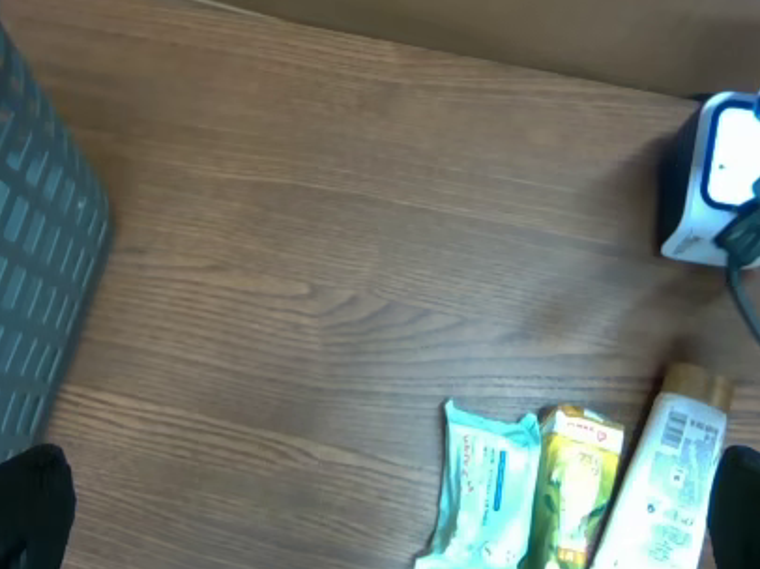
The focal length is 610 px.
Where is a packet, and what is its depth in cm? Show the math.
Position in the image: (493, 450)
Endpoints: (443, 488), (530, 504)
Apparent span = √((530 - 443)² + (504 - 488)²) = 88 px
Physical span ≈ 6.3 cm
Depth = focal length · physical span / apparent span = 610 · 6.3 / 88 = 43.7 cm
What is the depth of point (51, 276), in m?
0.407
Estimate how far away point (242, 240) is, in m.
0.527
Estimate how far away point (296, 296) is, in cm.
51.3
